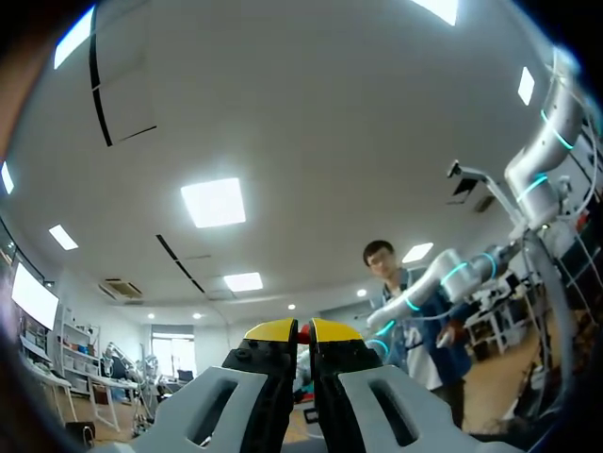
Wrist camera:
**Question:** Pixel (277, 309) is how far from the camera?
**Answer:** 14.8 feet.

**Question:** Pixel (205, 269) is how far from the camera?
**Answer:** 8.9 feet.

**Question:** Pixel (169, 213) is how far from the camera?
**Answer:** 5.8 feet.

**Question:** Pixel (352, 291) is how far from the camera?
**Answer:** 16.0 feet.

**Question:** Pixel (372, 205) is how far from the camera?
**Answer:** 8.0 feet.

